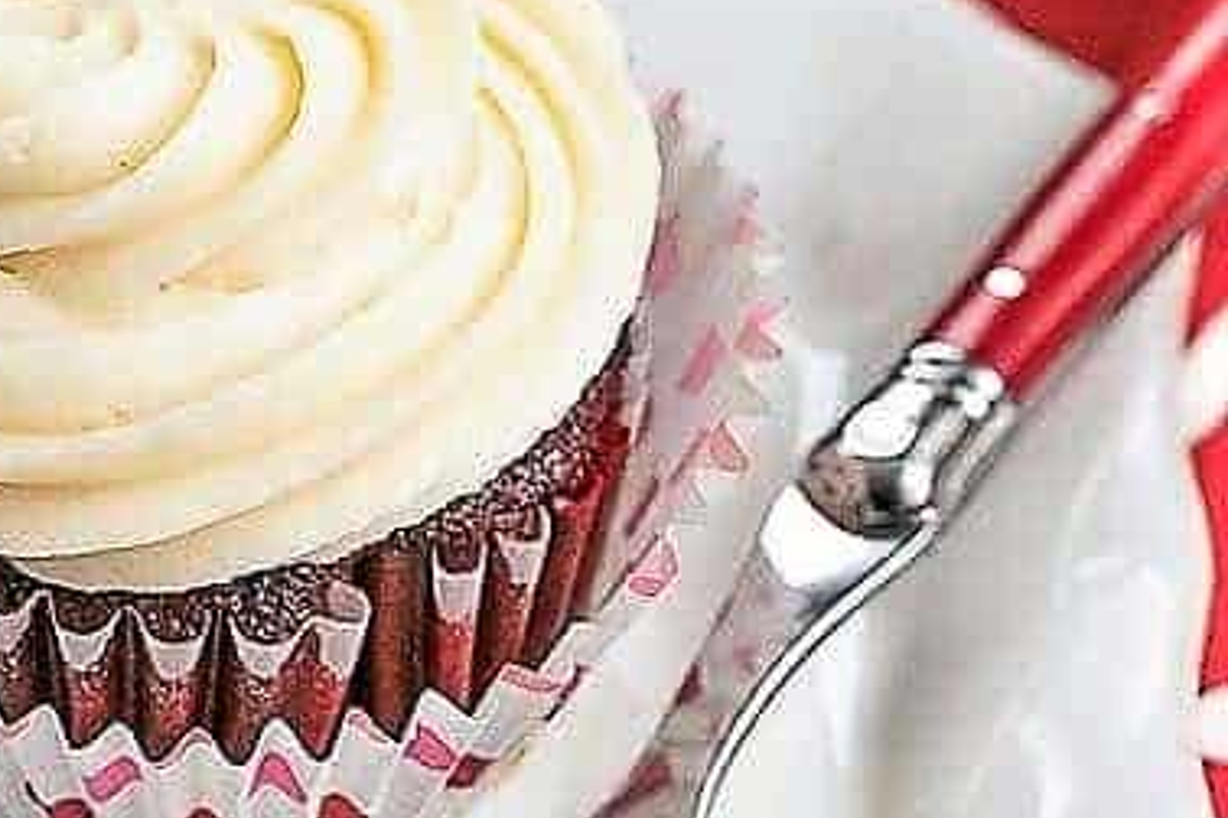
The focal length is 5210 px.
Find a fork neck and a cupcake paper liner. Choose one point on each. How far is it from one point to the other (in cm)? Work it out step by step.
Fork neck: pixel (910, 444), depth ≈ 37.2 cm
Cupcake paper liner: pixel (148, 682), depth ≈ 35.3 cm
Difference in the image plane ≈ 5.6 cm
Depth difference = 37.2 - 35.3 = 1.9 cm
Straight-line distance = sqrt(difference in the image plane^2 + depth difference^2) = sqrt(5.6^2 + 1.9^2) = 5.9 cm
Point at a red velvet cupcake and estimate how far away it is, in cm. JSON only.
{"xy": [200, 288], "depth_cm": 34.2}
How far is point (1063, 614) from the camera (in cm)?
37.4
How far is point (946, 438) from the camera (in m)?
0.373
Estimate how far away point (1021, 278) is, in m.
0.378
